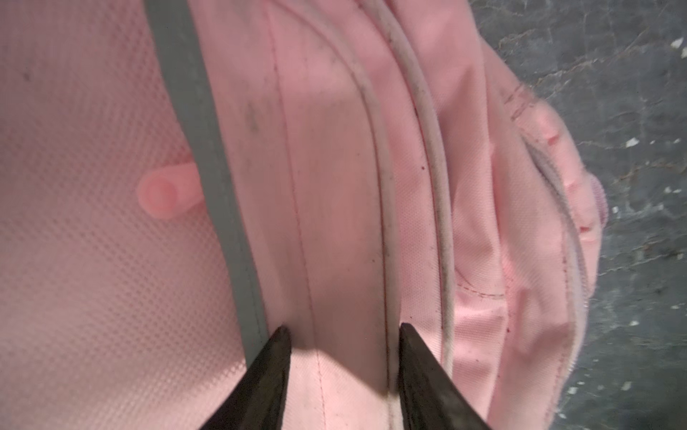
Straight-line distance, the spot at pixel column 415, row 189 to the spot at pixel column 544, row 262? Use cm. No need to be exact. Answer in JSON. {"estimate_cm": 6}
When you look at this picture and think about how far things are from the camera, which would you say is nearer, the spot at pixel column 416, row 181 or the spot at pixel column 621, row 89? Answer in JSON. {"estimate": "spot at pixel column 416, row 181"}
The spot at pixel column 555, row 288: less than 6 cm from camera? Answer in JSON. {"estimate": false}
